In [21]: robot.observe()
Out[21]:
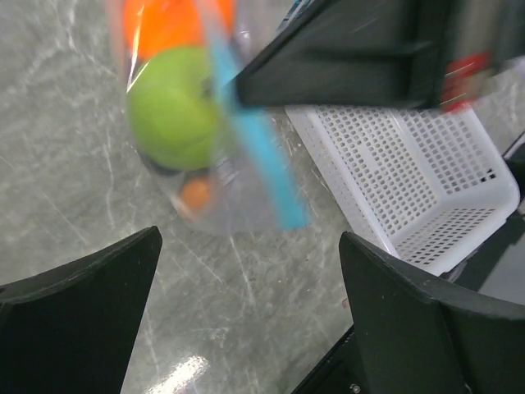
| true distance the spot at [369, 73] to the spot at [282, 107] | 3.9 centimetres |
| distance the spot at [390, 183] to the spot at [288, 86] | 44.5 centimetres |
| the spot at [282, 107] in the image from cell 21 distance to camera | 14.0 centimetres |
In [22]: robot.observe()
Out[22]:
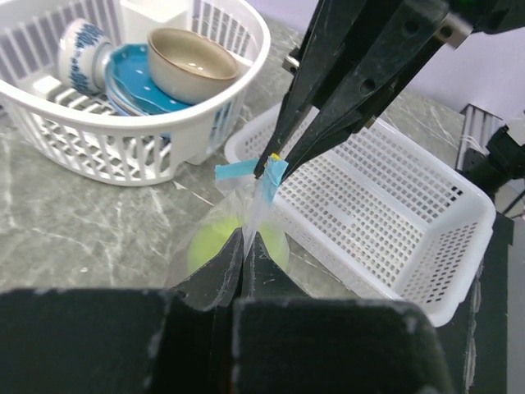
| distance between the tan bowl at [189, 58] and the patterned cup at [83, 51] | 16.5 centimetres |
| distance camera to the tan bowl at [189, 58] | 55.6 centimetres |
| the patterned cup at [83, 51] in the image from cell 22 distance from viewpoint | 47.6 centimetres |
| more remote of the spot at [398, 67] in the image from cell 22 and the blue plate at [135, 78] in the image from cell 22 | the blue plate at [135, 78] in the image from cell 22 |
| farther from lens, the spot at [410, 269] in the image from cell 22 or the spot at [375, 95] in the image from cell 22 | the spot at [410, 269] in the image from cell 22 |
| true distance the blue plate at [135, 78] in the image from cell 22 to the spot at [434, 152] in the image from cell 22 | 60.6 centimetres |
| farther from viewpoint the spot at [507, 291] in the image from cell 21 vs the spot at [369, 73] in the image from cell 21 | the spot at [507, 291] in the image from cell 21 |
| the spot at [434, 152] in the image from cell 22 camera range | 68.8 centimetres |
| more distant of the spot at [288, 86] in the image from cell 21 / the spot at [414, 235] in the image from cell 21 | the spot at [414, 235] in the image from cell 21 |
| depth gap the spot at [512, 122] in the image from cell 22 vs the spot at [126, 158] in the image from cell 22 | 9.2 centimetres |
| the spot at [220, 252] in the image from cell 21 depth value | 42.7 centimetres |
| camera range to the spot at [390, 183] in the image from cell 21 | 53.3 centimetres |
